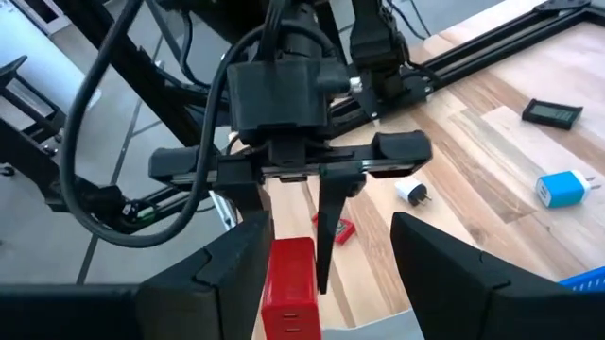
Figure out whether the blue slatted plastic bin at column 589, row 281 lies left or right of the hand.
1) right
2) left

1)

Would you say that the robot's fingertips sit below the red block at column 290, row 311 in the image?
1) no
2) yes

1)

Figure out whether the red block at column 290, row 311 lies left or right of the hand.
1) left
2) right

1)

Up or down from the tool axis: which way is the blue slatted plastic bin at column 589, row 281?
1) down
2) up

1)

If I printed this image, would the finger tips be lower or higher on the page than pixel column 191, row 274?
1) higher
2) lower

1)

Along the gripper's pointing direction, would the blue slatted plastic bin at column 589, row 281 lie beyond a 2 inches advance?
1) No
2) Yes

2)

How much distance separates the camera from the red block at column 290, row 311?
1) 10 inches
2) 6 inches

2)

